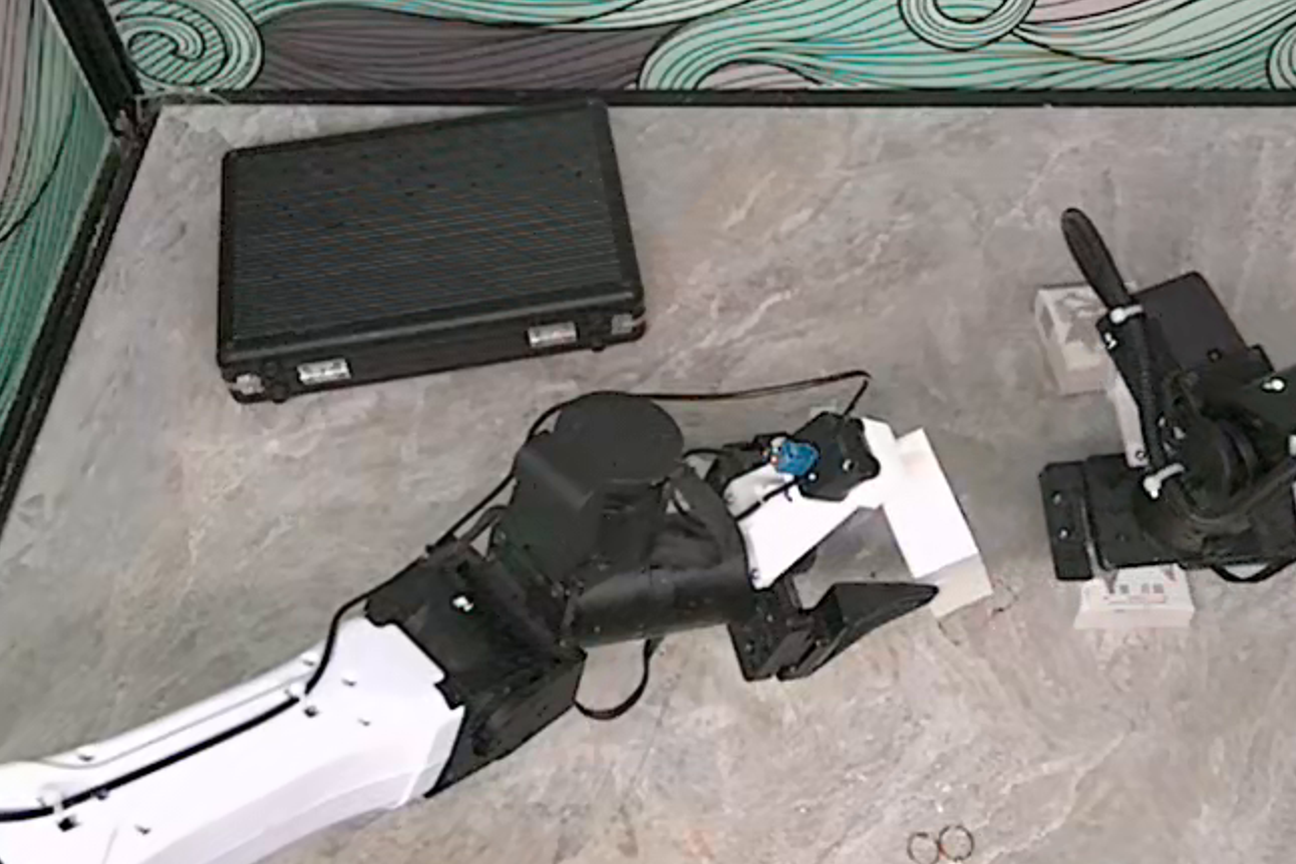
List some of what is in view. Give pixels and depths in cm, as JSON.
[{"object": "black ribbed briefcase", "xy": [388, 251], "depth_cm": 104.8}]
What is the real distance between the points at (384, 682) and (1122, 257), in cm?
72.3
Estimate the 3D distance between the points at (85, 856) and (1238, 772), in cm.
66.9
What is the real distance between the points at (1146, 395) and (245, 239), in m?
0.660
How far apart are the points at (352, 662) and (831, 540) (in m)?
0.217
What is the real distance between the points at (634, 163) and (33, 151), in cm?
47.3
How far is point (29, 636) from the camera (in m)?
0.932
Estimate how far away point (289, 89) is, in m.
1.265
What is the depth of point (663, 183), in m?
1.190
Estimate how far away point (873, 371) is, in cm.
107.0
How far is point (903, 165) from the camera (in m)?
1.203
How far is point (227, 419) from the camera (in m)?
1.034
